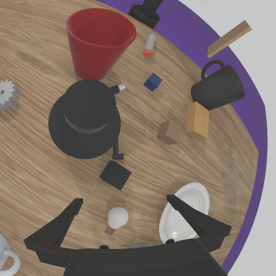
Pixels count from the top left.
Operator: Tell me the distance between the bulb located at (116,219) and the plug located at (117,88). Use inches. Return JSON.
Robot: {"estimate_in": 7.7}
Operator: Depth reading at the plug located at (117,88)? Use inches. Return JSON.
Robot: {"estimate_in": 8.2}
Operator: Which object, the bottle located at (87,116) or the point at (121,222), has more distance to the camera? Return JSON.
Robot: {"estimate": "point at (121,222)"}
Operator: Checking: how far is the plate located at (175,221) from my camera right now? Use inches. Return JSON.
Robot: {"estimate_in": 9.2}
Operator: For my depth test, please say which of the cube located at (170,132) and the block located at (115,175) is the farther object. Return JSON.
Robot: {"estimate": "cube"}
Operator: How long would a straight line from the point at (186,85) to the block located at (115,175) be? Use inches. Return JSON.
Robot: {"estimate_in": 10.2}
Operator: Is the separation between the bulb located at (116,219) and the camera under 14 inches? Return JSON.
Robot: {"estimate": true}
